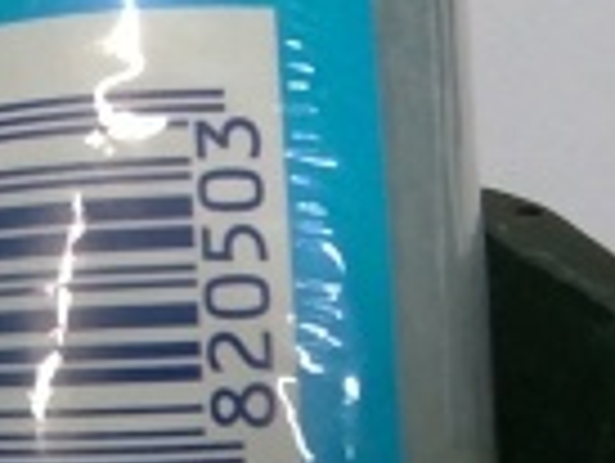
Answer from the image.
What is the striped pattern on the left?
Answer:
A barcode
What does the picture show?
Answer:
A close-up of a blue and white package with a barcode under shiny clear plastic, with a dark object to the right against a pale background.
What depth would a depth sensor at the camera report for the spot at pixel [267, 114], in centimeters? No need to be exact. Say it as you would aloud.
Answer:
Seven centimetres
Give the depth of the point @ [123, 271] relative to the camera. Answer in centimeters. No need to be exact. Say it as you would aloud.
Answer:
Seven centimetres
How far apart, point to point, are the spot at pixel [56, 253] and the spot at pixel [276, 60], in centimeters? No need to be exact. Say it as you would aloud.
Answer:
Two centimetres
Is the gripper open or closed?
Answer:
Can't tell from this view
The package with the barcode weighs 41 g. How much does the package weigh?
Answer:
41 g
